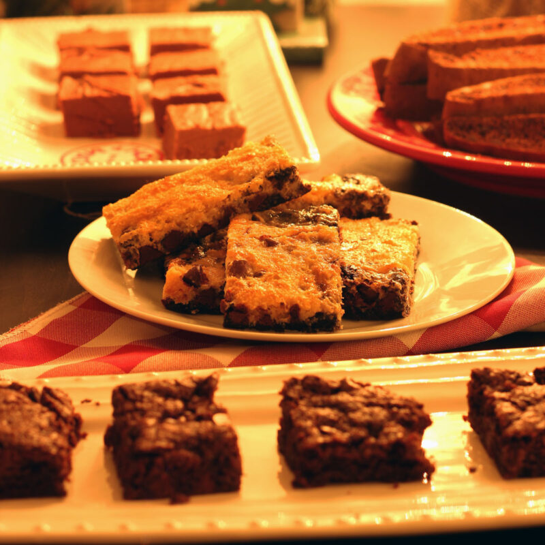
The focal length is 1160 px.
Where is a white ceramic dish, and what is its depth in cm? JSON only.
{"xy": [439, 277], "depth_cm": 52.8}
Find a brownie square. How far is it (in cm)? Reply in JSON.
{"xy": [350, 433], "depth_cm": 40.2}
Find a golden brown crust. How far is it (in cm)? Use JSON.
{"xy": [201, 200], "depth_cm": 51.4}
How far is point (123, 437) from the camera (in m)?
0.401
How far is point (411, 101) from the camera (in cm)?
69.1
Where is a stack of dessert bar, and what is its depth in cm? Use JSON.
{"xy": [272, 243], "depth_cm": 49.7}
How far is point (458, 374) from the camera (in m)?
0.447
